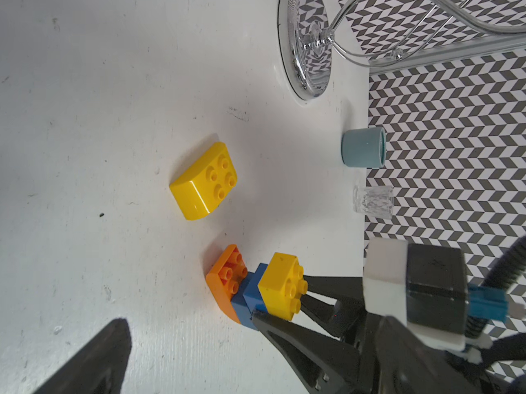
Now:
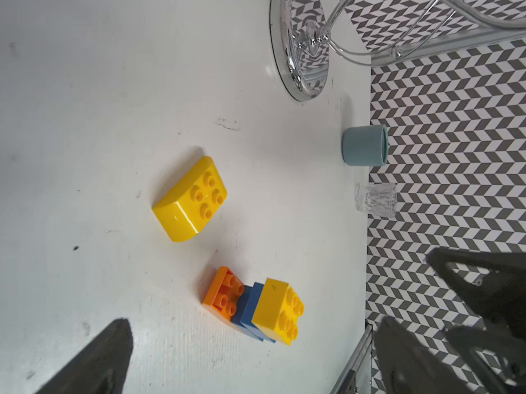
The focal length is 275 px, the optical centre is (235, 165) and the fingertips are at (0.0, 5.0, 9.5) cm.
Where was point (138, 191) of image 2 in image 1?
[158, 168]
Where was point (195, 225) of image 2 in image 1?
[207, 205]
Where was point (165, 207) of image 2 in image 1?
[181, 185]
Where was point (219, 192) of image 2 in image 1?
[231, 174]
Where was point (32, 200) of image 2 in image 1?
[65, 166]
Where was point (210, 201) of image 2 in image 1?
[223, 182]
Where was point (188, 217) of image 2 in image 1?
[201, 197]
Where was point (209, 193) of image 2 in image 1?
[222, 174]
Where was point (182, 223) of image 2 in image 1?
[195, 202]
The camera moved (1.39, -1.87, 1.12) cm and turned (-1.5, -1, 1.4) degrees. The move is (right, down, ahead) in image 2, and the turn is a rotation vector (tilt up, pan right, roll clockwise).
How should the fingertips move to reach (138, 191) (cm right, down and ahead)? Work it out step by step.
Same point in image 1: (158, 168)
Lens distortion: small
Corrected for the turn = (158, 168) rotated by (1.5, 1, -1.4) degrees = (163, 163)
Parallax in y = 163 − 191 = -28 px
Pixels from centre = 163 − 165 = -2 px
Depth = (focal length × move down − pixels from centre × move ahead) / parallax = (275 × (-1.87) − (-2) × 1.12) / (-28) = (-514.25 − (-2.24)) / (-28) = -512.01 / (-28) = 18.3 cm
Right of the camera = (x − centre x) × depth / focal length = (138 − 235) × 18.3 / 275 = -6.5 cm
Down from the camera = (y − centre y) × depth / focal length = (191 − 165) × 18.3 / 275 = 1.7 cm
Offset = (right, down, depth) − fingertips = (-6.5, 1.7, 18.3) − (0.0, 5.0, 9.5) = (-6.5, -3.3, 8.8) cm
Would closing now pinch that exact spot? no
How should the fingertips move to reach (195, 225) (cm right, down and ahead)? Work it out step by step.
Same point in image 1: (207, 205)
Lens distortion: small
Corrected for the turn = (207, 205) rotated by (1.5, 1, -1.4) degrees = (213, 198)
Parallax in y = 198 − 225 = -27 px
Pixels from centre = 198 − 165 = 33 px
Depth = (focal length × move down − pixels from centre × move ahead) / parallax = (275 × (-1.87) − 33 × 1.12) / (-27) = (-514.25 − 36.96) / (-27) = -551.21 / (-27) = 20.4 cm
Right of the camera ≈ -3.0 cm
Down from the camera ≈ 4.2 cm
Offset = (right, down, depth) − fingertips = (-3.0, 4.2, 20.4) − (0.0, 5.0, 9.5) = (-3.0, -0.8, 10.9) cm
Would closing now pinch that exact spot? no
